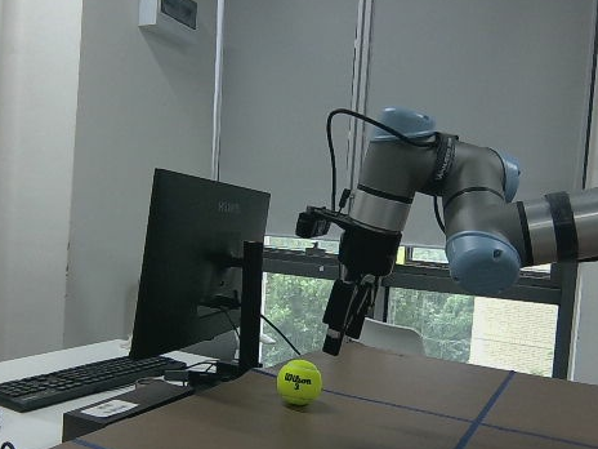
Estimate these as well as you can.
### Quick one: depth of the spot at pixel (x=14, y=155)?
roughly 93.4 in

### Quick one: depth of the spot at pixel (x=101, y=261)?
roughly 94.0 in

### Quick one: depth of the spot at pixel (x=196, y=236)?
roughly 43.1 in

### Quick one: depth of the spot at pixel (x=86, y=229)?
roughly 91.2 in

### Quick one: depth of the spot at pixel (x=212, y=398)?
roughly 35.3 in

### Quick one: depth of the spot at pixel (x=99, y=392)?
roughly 48.2 in

